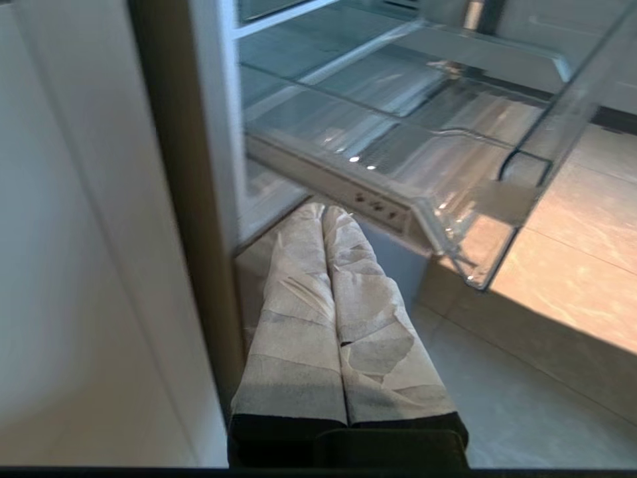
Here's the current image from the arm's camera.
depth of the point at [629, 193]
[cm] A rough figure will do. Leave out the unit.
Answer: 204
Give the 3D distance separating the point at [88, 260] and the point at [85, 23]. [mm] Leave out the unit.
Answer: 180
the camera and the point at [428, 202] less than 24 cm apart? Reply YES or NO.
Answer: NO
